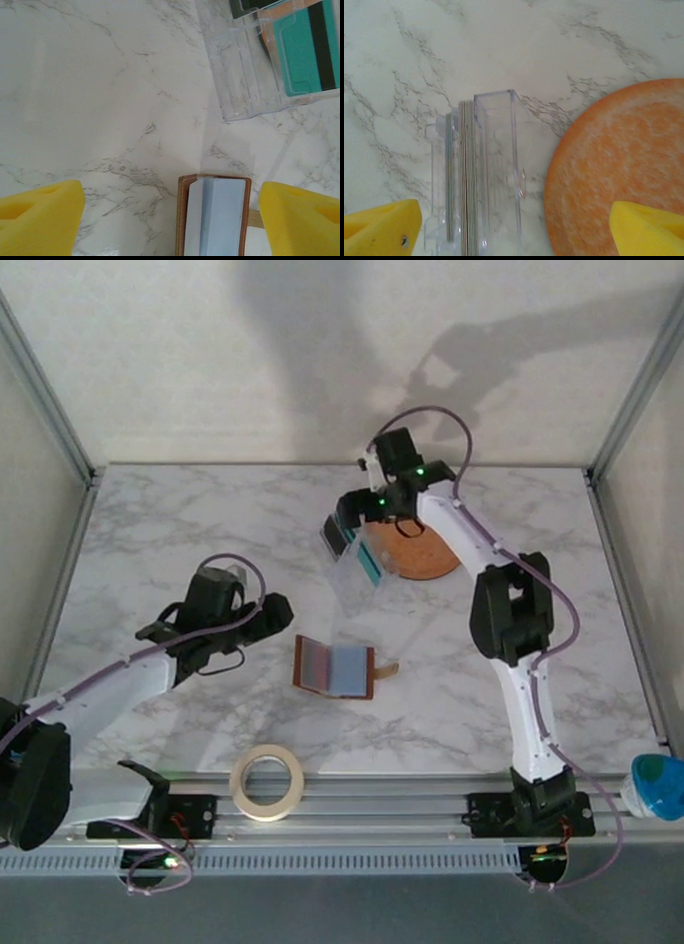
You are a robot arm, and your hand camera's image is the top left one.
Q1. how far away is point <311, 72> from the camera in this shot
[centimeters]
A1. 22.4 cm

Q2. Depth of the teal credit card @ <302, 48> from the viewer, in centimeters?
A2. 22.3 cm

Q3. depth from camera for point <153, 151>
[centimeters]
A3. 20.0 cm

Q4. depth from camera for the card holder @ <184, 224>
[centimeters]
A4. 16.5 cm

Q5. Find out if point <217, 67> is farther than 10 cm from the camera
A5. Yes

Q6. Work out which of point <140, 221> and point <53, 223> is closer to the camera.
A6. Point <53, 223>

